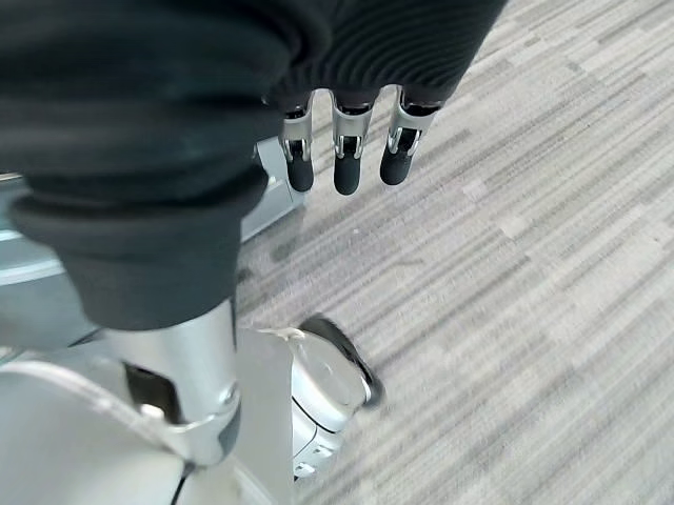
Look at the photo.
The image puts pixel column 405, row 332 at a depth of 55.9 centimeters.
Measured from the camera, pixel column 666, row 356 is 53.1 centimeters away.
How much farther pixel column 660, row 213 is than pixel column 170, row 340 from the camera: 52.2 centimeters.
